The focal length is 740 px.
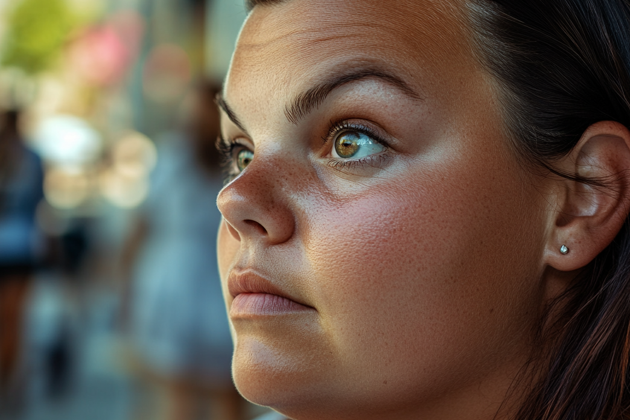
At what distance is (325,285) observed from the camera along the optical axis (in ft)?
3.62

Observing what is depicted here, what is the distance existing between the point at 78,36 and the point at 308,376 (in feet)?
66.9

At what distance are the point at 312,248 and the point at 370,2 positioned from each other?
1.38 feet

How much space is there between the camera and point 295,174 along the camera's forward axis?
3.88 ft

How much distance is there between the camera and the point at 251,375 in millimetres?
1146

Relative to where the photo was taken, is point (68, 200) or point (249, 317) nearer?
point (249, 317)

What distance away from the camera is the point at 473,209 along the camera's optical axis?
113 centimetres

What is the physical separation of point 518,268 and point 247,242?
1.41ft

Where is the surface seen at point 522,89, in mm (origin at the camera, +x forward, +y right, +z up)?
(1196, 335, 194)

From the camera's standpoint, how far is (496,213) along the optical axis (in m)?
1.15

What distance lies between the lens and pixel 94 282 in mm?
7427

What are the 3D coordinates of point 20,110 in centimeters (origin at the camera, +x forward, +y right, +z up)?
(535, -212, 72)

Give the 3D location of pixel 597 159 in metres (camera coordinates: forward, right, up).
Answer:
(1.20, 0.46, 0.08)

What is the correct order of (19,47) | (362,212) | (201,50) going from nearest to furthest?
(362,212) < (201,50) < (19,47)

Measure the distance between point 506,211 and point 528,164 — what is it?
91 millimetres

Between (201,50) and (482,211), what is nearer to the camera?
(482,211)

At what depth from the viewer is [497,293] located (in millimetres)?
1150

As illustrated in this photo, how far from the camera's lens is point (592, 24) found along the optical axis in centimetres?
121

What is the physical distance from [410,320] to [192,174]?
8.66 feet

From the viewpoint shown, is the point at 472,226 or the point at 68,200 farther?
the point at 68,200

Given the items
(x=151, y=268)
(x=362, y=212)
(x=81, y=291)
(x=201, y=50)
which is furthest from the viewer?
(x=201, y=50)

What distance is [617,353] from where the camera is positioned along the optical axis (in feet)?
3.76

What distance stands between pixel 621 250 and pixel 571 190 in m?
0.13
